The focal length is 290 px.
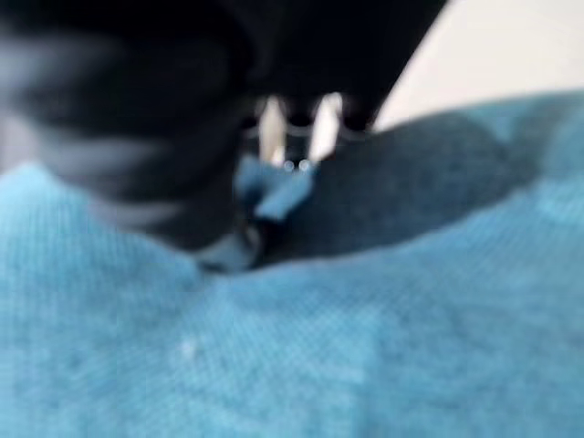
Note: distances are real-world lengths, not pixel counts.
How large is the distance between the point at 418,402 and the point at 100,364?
93mm

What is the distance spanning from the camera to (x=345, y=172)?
114mm

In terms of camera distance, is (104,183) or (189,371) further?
(189,371)

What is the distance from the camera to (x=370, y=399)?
0.266ft

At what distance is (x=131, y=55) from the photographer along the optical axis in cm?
4.1

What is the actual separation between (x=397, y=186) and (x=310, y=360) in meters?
0.071

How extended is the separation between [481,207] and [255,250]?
0.083m

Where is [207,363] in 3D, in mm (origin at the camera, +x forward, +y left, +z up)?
(89, 22, -40)

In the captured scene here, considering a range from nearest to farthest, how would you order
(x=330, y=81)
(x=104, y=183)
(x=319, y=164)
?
(x=104, y=183), (x=330, y=81), (x=319, y=164)

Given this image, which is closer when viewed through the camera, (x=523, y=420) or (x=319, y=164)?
(x=523, y=420)

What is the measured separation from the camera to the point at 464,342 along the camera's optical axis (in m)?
0.088

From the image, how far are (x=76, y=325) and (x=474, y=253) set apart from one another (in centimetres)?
13.5

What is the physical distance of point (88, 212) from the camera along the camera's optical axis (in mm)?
105

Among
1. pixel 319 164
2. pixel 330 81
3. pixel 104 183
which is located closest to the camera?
pixel 104 183

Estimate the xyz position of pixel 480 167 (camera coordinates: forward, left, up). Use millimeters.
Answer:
(108, -76, 25)

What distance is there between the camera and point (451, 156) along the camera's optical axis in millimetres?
111

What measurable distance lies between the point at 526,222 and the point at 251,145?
107mm

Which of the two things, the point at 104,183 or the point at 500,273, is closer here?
the point at 104,183

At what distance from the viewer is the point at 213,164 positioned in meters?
0.062

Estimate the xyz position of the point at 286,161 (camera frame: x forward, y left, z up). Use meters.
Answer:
(0.139, -0.004, 0.035)

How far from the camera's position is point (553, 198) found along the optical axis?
99 mm

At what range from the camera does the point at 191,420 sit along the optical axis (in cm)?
8.1

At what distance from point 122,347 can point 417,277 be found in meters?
0.099
